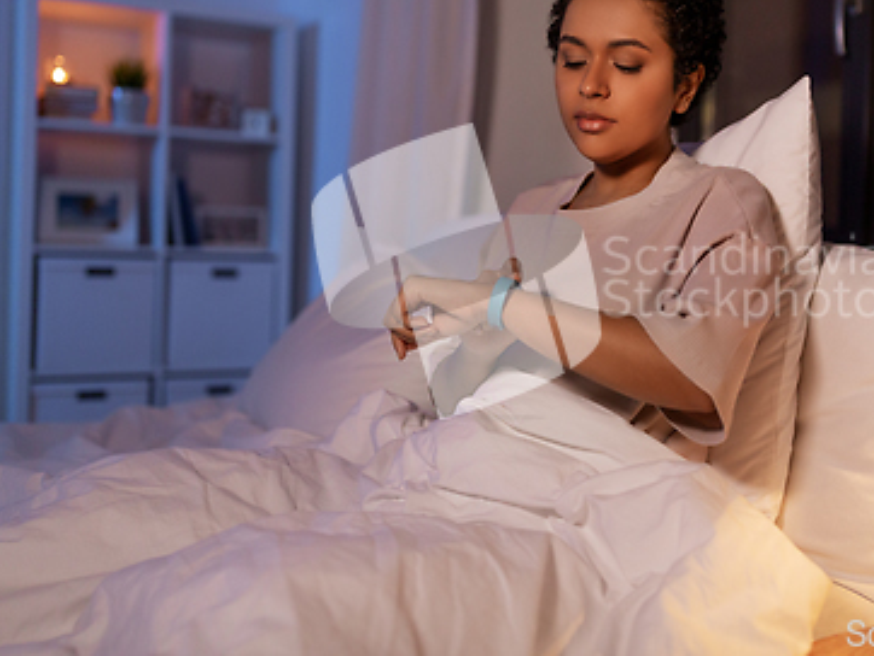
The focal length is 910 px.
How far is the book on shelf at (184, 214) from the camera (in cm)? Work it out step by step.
Endpoints: (181, 176), (186, 246)
Physical span ≈ 23.6 cm
Span in the image = √((186 − 181)² + (246 − 176)²) = 70 px
Depth = focal length × physical span ÷ span in the image = 910 × 23.6 ÷ 70 = 306.8 cm
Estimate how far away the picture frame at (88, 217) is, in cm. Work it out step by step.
Endpoints: (39, 212), (138, 212)
Physical span ≈ 33.1 cm
Span in the image = 138 − 39 = 99 px
Depth = focal length × physical span ÷ span in the image = 910 × 33.1 ÷ 99 = 304.3 cm
